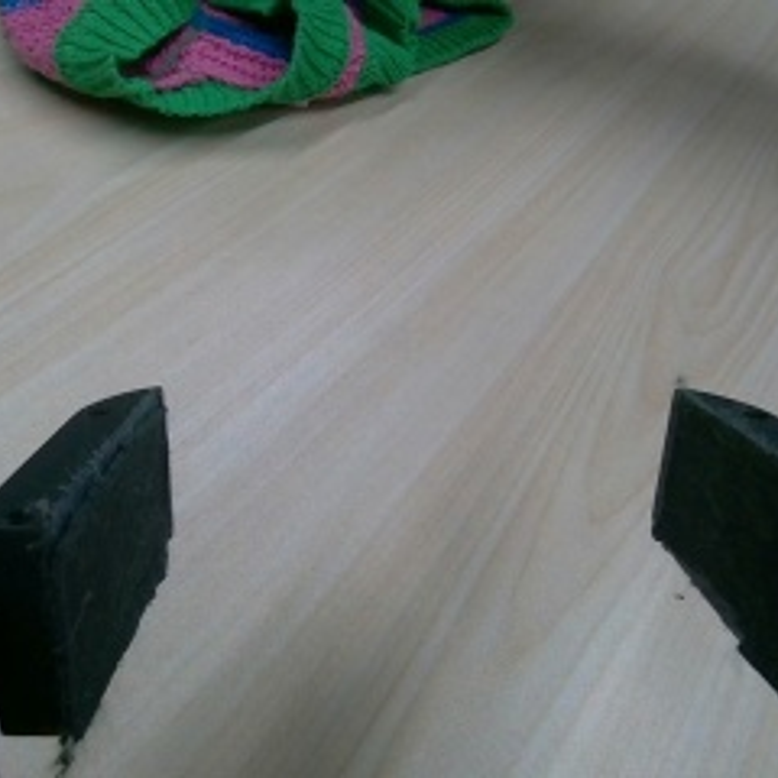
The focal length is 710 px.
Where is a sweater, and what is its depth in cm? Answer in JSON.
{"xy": [235, 50], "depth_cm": 22.9}
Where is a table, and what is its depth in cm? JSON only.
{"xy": [348, 374], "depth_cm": 17.8}
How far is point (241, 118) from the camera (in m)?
0.233
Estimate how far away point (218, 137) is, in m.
0.225
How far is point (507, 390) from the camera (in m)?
0.185
